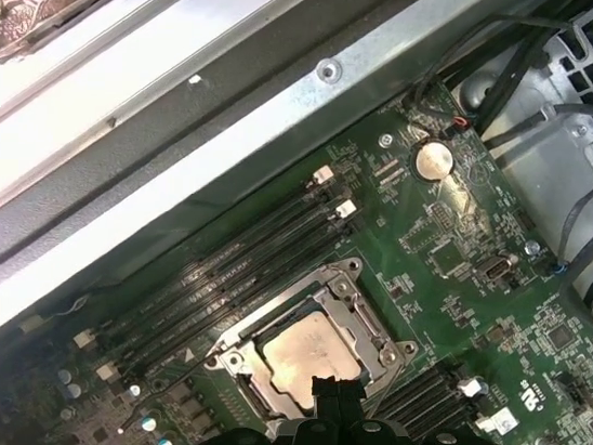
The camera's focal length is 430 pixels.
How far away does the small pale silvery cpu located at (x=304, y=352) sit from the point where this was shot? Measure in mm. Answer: about 230 millimeters
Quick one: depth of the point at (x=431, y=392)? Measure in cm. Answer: about 23.5 centimeters
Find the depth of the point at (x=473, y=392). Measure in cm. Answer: about 21.9 centimeters
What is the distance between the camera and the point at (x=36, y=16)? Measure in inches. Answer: about 10.0 inches
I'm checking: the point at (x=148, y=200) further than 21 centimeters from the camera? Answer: no
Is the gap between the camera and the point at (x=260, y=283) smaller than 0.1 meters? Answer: no
